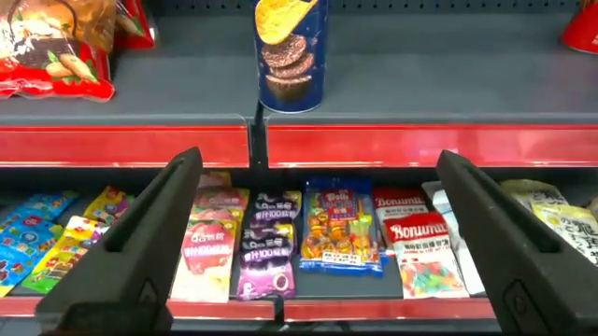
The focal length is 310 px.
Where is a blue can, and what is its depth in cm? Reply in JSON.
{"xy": [291, 20], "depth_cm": 23.4}
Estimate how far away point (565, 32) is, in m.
0.40
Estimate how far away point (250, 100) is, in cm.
30.7
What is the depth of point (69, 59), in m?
0.32
